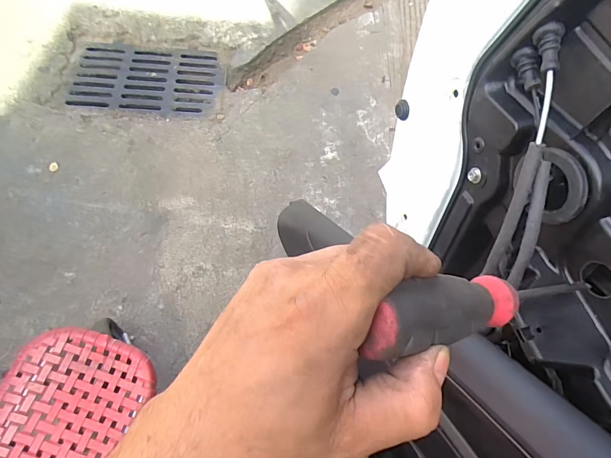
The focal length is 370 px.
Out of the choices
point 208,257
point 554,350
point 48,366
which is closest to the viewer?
point 554,350

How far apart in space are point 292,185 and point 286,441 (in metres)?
1.15

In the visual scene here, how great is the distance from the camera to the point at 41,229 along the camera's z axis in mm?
1109

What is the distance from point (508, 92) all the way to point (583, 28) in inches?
2.75

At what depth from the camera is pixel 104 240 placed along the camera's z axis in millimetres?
1111

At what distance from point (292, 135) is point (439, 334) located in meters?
1.29

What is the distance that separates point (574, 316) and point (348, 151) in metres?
1.09

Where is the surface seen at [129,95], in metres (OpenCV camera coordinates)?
(-0.709, -0.541, 1.494)

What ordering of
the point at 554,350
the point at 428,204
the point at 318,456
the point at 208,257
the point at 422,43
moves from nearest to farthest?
the point at 318,456
the point at 554,350
the point at 422,43
the point at 428,204
the point at 208,257

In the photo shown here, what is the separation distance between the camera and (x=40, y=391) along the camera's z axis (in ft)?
2.03

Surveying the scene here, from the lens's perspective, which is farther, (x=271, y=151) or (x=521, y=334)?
(x=271, y=151)

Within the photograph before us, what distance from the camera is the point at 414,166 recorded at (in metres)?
0.52

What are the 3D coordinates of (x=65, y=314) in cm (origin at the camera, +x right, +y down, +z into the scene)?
(-64.8, 23.2, 100.0)

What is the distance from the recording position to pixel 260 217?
1.18m

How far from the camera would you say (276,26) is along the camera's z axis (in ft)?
5.49

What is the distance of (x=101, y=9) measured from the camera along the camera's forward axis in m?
1.68

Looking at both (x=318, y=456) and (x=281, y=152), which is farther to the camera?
(x=281, y=152)

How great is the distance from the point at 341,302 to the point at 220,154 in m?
1.23

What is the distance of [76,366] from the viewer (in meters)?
0.64

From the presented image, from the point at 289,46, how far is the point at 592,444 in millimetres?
1779

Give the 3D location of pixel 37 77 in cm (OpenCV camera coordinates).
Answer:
(-105.2, -59.4, 145.5)

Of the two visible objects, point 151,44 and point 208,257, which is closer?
point 208,257

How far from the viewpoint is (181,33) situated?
1.67m
